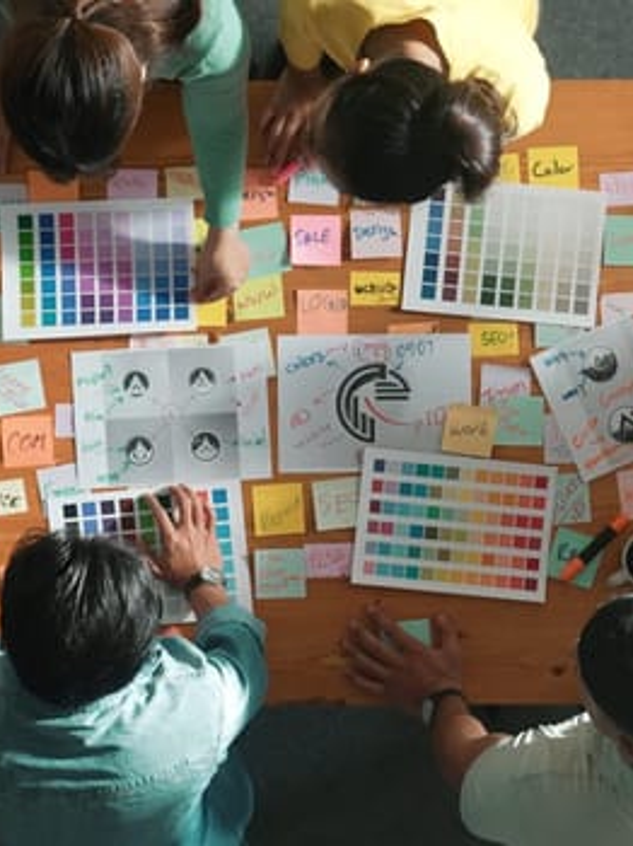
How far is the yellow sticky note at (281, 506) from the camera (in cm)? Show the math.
Endpoints: (250, 510), (306, 510)
Physical size ~ 8.0 cm
Size in pixels = 306 - 250 = 56 px
Focal length ~ 1150 px
Depth = focal length * physical size / size in pixels = 1150 * 8.0 / 56 = 164.3 cm
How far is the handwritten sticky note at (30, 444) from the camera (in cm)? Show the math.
Endpoints: (0, 441), (55, 441)
Physical size ~ 7.9 cm
Size in pixels = 55 - 0 = 55 px
Depth = focal length * physical size / size in pixels = 1150 * 7.9 / 55 = 165.2 cm
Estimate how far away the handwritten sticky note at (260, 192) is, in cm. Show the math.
Endpoints: (260, 168), (260, 221)
Physical size ~ 7.8 cm
Size in pixels = 221 - 168 = 53 px
Depth = focal length * physical size / size in pixels = 1150 * 7.8 / 53 = 169.2 cm
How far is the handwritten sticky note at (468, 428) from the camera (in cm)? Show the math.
Endpoints: (441, 431), (495, 431)
Physical size ~ 7.8 cm
Size in pixels = 495 - 441 = 54 px
Depth = focal length * physical size / size in pixels = 1150 * 7.8 / 54 = 166.1 cm
